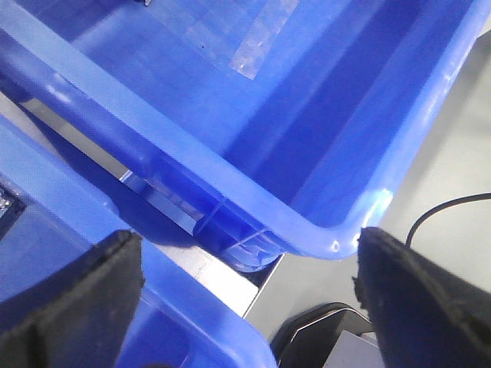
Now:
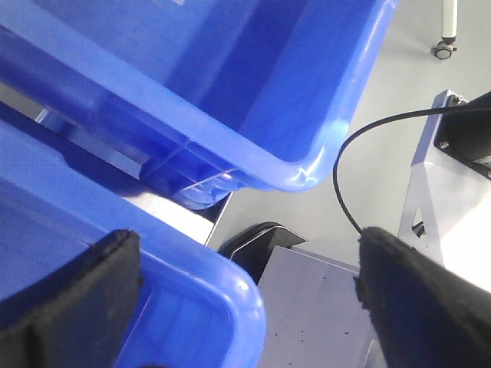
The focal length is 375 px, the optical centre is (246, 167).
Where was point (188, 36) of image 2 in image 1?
[255, 106]
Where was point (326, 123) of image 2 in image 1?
[366, 192]
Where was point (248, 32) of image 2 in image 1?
[313, 104]
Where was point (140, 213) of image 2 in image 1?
[164, 259]
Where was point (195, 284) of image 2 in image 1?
[210, 341]
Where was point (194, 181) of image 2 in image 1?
[237, 239]
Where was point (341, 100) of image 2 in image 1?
[386, 170]
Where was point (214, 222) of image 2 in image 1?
[259, 287]
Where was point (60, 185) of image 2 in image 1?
[99, 225]
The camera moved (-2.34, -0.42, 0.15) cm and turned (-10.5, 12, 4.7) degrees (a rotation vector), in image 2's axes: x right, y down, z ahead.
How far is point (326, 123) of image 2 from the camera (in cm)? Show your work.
Same point in image 1: (366, 192)
Lens distortion: small
With the camera's turn undone = (366, 192) rotated by (10.5, -12, -4.7) degrees = (283, 117)
Disparity in x = 283 - 326 = -43 px
Pixels from centre = 283 - 246 = 37 px
Depth = (focal length * move right - pixels from centre * move ahead) / disparity = (375 * (-2.34) - 37 * 0.15) / (-43) = (-877.5 - 5.55) / (-43) = -883.05 / (-43) = 20.5 cm
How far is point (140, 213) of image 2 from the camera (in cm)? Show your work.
Same point in image 1: (164, 259)
Lens distortion: small
With the camera's turn undone = (164, 259) rotated by (10.5, -12, -4.7) degrees = (86, 202)
Disparity in x = 86 - 140 = -54 px
Pixels from centre = 86 - 246 = -160 px
Depth = (focal length * move right - pixels from centre * move ahead) / disparity = (375 * (-2.34) - (-160) * 0.15) / (-54) = (-877.5 - (-24)) / (-54) = -853.5 / (-54) = 15.8 cm
